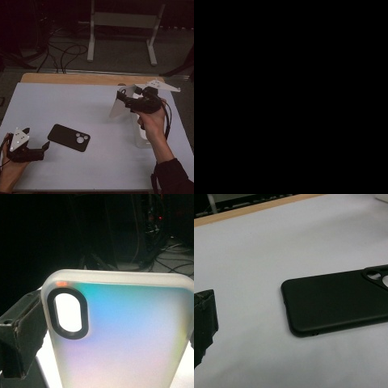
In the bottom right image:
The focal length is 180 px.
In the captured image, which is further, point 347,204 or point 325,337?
point 347,204

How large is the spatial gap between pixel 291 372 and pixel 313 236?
0.771 ft

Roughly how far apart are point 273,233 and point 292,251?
0.07 meters

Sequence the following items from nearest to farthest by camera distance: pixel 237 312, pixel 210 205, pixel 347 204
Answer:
pixel 237 312, pixel 347 204, pixel 210 205

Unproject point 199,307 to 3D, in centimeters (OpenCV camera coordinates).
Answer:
(-3.8, 0.7, 7.2)

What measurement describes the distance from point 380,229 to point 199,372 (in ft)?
1.15

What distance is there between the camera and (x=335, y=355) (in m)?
0.16

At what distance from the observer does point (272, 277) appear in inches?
9.26

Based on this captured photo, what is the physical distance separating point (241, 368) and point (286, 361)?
0.131ft

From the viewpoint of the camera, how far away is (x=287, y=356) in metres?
0.16

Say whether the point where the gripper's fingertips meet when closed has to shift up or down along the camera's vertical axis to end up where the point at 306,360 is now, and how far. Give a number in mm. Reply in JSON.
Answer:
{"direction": "down", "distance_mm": 54}

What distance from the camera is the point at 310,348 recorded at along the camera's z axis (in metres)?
0.16

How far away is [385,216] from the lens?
36.3cm

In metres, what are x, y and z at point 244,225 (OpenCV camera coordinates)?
(-0.093, -0.131, 0.347)

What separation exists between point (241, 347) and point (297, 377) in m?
0.06

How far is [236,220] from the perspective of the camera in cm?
36.5

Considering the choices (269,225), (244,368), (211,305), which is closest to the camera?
(211,305)

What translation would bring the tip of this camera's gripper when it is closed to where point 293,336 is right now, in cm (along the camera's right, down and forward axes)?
(-0.5, 3.7, 6.0)

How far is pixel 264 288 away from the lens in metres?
0.22

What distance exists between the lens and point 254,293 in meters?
0.21

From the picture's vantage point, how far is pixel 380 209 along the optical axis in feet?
1.27

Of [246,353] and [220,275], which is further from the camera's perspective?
[220,275]

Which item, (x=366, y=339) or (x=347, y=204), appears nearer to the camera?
(x=366, y=339)

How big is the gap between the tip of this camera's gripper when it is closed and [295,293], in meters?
0.09

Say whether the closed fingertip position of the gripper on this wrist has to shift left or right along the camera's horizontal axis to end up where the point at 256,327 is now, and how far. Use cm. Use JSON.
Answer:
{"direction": "left", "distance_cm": 4.3}

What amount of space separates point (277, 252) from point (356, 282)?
0.13 m

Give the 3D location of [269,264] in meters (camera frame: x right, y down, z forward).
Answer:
(-0.031, -0.038, 0.255)
